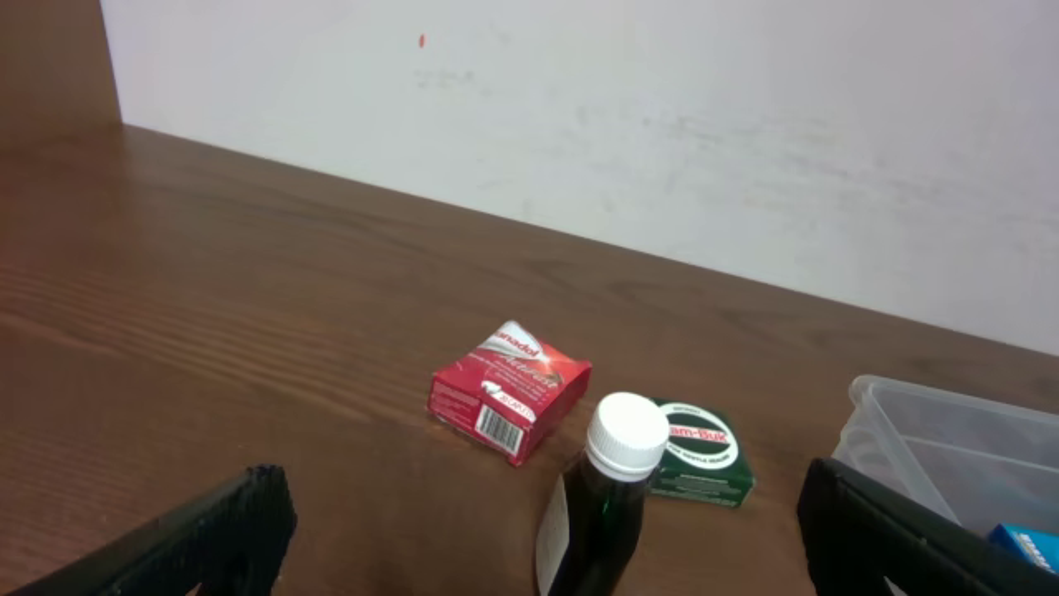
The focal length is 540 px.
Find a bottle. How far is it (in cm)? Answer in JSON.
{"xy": [593, 515], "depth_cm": 21.4}
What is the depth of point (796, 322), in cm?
55.8
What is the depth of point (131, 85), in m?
0.610
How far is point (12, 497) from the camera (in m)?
0.242
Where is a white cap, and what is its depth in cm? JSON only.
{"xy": [631, 424], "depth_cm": 20.4}
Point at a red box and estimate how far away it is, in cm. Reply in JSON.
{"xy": [505, 391], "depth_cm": 31.8}
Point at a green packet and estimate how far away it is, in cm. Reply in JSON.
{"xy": [704, 472], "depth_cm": 31.4}
